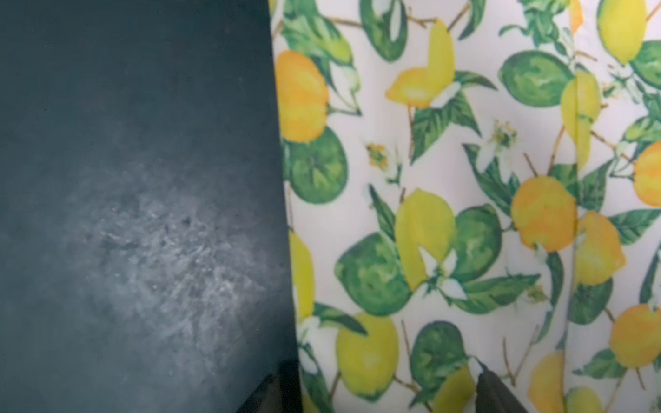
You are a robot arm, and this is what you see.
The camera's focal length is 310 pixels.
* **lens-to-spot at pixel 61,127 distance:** 3.9 inches
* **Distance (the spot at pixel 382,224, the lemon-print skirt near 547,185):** 2.3 inches
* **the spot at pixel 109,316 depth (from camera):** 3.9 inches
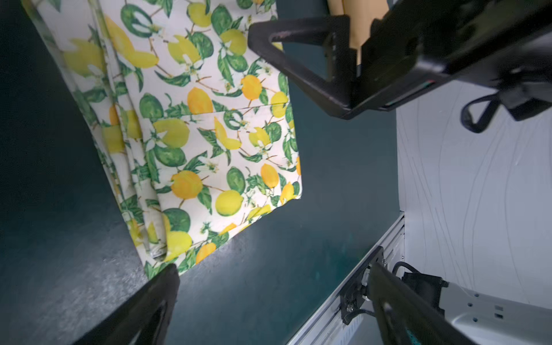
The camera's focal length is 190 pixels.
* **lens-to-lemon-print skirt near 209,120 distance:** 6.5 inches
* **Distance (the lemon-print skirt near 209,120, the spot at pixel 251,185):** 2.7 inches
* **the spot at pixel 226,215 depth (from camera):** 6.6 inches
